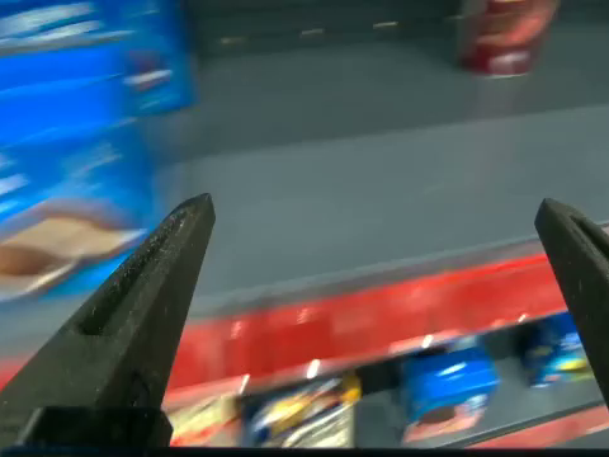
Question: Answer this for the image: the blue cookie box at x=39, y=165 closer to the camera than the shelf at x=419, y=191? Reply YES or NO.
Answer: YES

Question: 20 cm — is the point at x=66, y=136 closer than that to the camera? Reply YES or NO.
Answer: YES

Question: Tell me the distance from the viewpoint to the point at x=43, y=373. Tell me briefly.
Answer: Measured from the camera, the point at x=43, y=373 is 7.2 cm away.

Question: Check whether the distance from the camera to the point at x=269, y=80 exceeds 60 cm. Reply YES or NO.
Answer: NO

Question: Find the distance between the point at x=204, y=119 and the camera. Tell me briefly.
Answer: From where the picture was taken, the point at x=204, y=119 is about 32.6 cm away.

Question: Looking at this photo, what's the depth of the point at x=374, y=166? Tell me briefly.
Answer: The distance between the lens and the point at x=374, y=166 is 27.6 cm.

